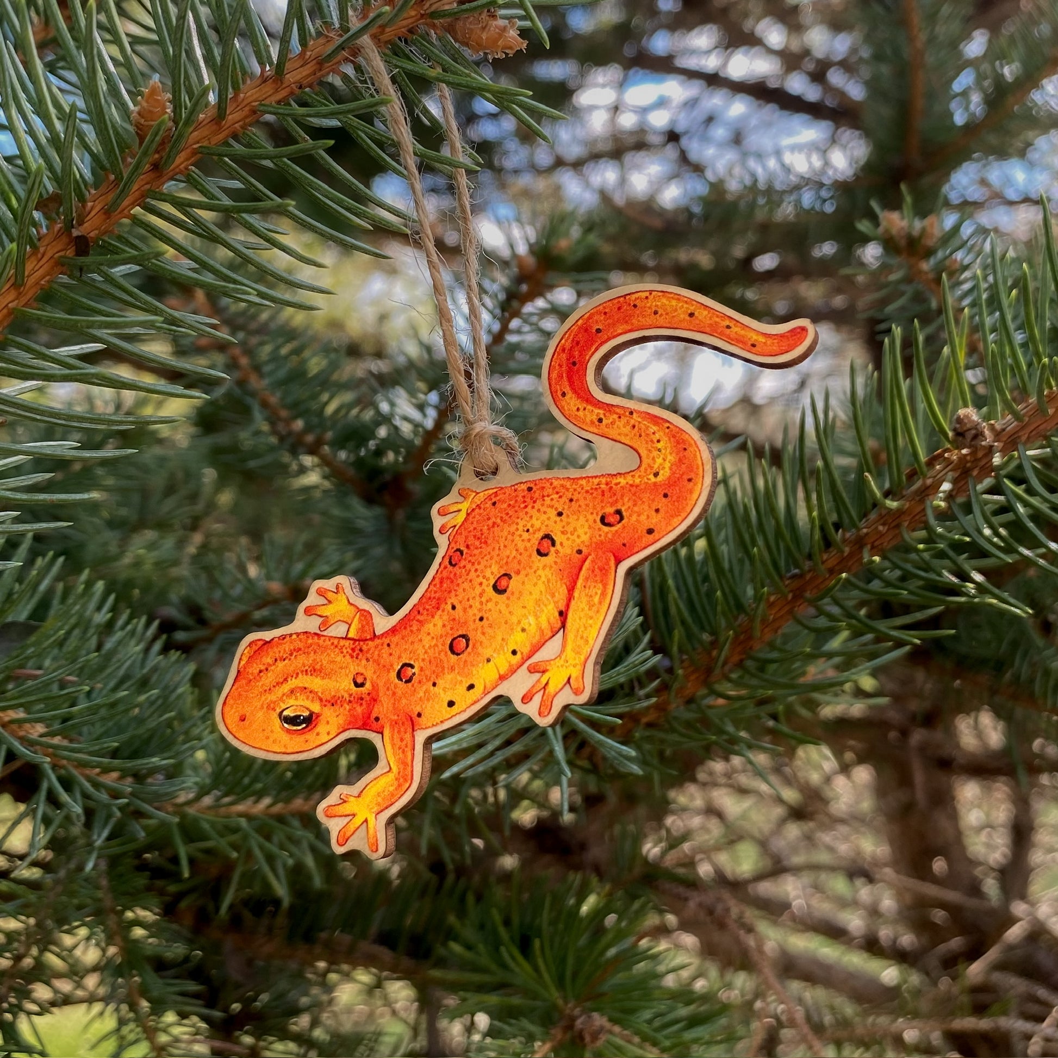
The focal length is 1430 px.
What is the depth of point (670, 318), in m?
0.171
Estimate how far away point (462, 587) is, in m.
0.172
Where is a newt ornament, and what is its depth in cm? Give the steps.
Pixel: (496, 578)
Opposite edges: (293, 760), (797, 319)
Size in pixels = √((797 − 293)² + (760 − 319)²) = 670 px
Actual size ≈ 8.0 cm
Distance = focal length × actual size ÷ size in pixels = 1430 × 8.0 ÷ 670 = 17.1 cm
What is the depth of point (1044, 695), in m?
0.212
